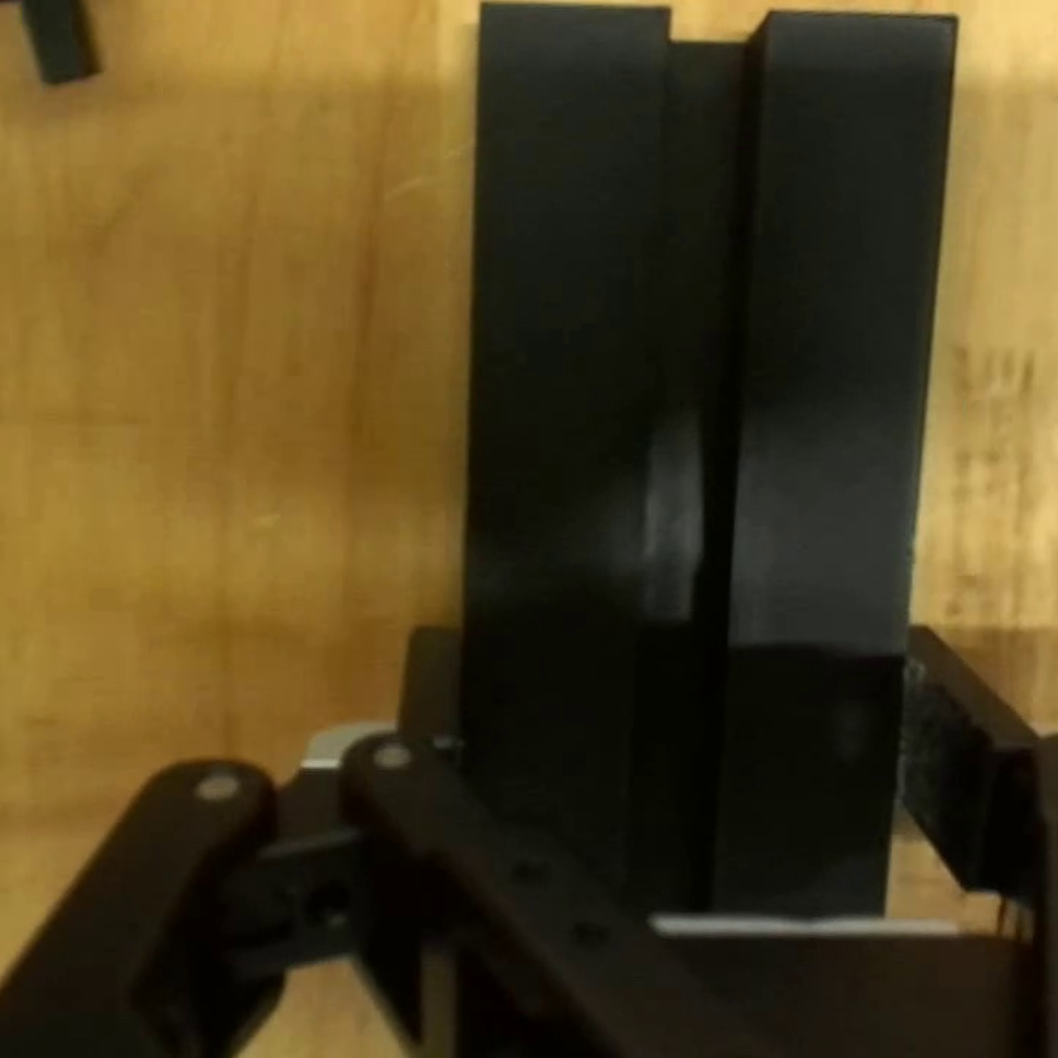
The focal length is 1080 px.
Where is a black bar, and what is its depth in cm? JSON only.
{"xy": [851, 71], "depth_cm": 13.7}
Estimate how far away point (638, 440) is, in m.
0.143
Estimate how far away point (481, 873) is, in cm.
9.3
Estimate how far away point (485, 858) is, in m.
0.096
